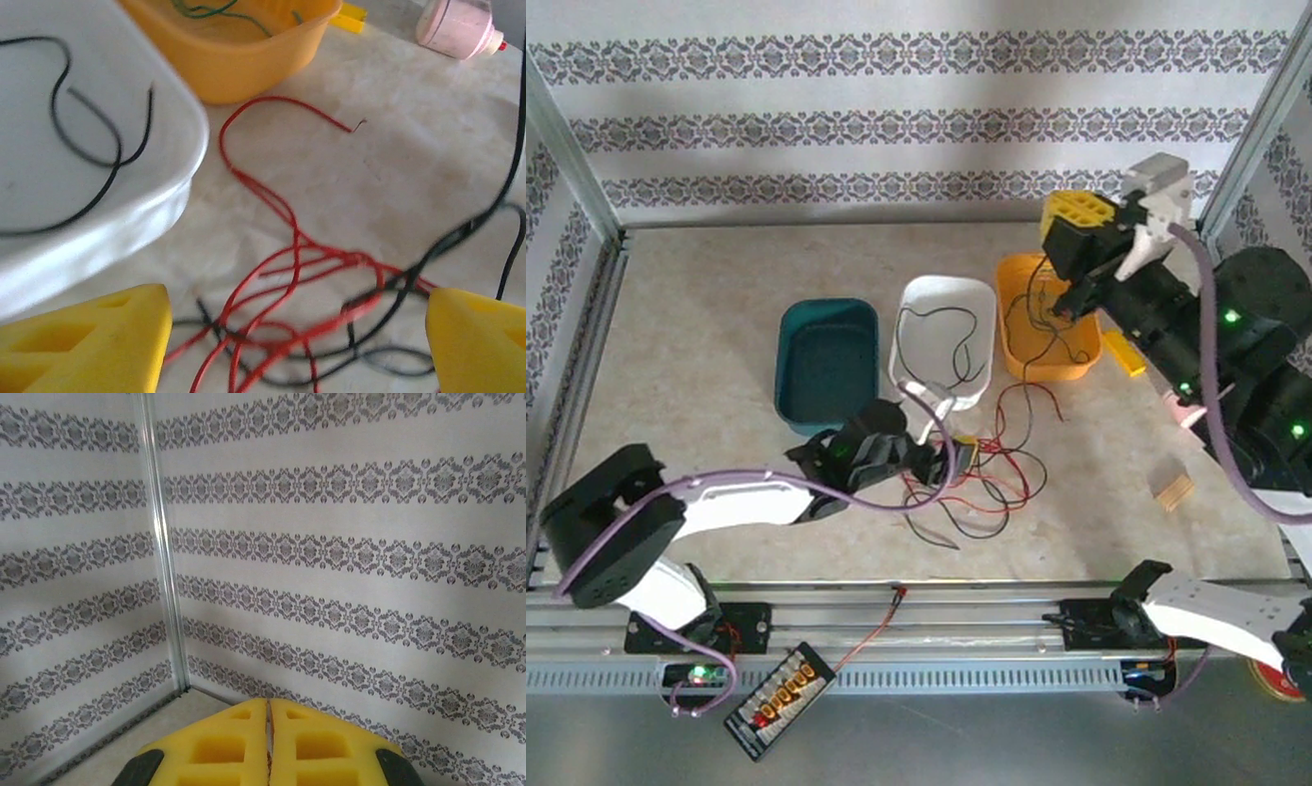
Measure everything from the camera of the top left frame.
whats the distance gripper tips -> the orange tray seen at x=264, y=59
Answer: 20.4 centimeters away.
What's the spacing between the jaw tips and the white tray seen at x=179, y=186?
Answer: 9.9 centimeters from the fingertips.
